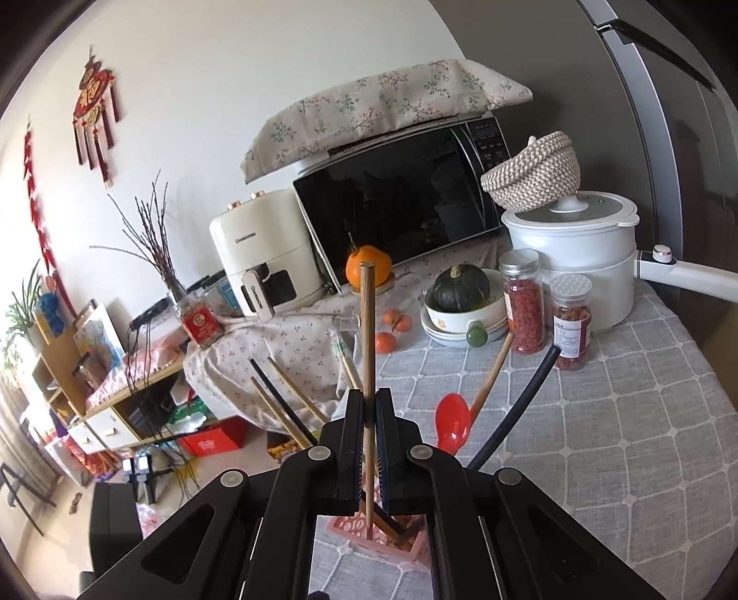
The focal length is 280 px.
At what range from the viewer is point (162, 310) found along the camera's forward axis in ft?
2.850

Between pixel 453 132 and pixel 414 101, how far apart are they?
0.097 m

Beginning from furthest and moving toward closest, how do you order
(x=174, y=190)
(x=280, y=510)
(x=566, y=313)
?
1. (x=174, y=190)
2. (x=566, y=313)
3. (x=280, y=510)

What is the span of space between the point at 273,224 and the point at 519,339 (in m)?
0.542

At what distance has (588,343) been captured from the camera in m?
0.294

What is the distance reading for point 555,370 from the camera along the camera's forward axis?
33.2cm

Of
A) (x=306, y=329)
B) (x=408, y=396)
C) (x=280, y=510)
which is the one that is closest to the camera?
(x=280, y=510)

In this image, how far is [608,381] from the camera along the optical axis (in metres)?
0.268

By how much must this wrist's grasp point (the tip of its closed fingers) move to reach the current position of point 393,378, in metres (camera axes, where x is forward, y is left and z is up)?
(0.331, -0.036, -0.052)

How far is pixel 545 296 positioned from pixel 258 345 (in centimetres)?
59.6

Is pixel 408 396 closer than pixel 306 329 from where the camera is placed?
Yes

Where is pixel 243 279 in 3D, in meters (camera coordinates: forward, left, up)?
(0.558, 0.272, 0.097)

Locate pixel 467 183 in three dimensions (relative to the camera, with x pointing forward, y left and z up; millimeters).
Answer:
(509, -200, 292)

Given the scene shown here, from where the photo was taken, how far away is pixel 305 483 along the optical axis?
63mm

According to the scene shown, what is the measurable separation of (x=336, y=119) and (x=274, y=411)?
49.2 cm

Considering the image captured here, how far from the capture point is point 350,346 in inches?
24.91

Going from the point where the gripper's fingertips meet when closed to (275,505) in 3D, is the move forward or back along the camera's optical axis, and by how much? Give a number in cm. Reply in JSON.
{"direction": "back", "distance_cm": 7.6}

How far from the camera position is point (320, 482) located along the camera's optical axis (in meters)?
0.069

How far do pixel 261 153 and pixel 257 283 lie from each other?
0.267 metres

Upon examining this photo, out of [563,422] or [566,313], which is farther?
[566,313]

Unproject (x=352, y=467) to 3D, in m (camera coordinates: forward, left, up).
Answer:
(0.073, 0.005, -0.040)

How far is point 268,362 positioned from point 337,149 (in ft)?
1.609

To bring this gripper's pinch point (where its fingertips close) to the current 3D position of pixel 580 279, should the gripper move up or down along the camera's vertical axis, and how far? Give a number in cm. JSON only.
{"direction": "up", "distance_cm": 9.3}

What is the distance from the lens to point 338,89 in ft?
1.294

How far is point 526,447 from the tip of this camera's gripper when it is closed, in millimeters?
240

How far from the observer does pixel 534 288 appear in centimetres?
33.4

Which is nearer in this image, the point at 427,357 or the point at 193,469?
the point at 427,357
